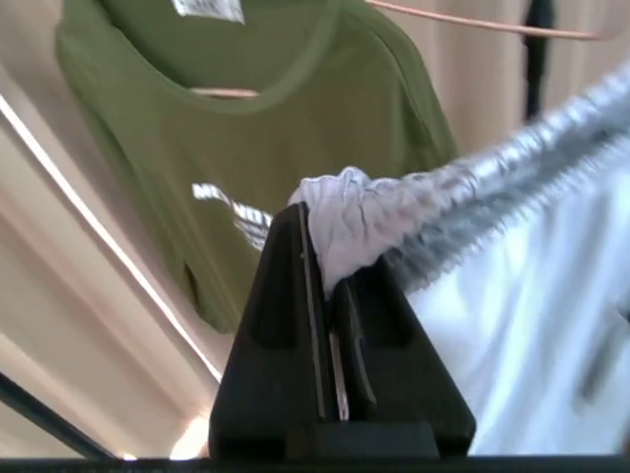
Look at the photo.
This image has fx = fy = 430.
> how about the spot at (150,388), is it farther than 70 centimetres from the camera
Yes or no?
yes
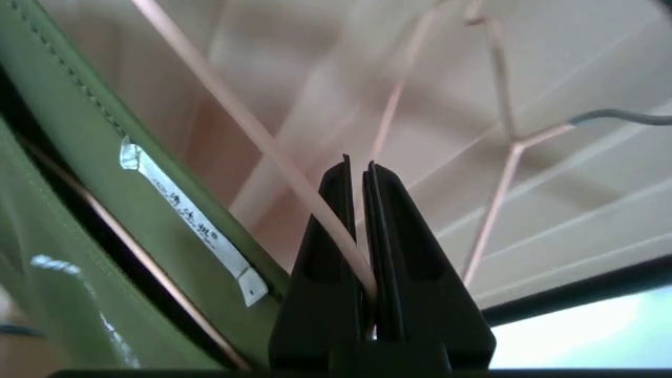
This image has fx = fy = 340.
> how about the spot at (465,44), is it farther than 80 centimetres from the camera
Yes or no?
no
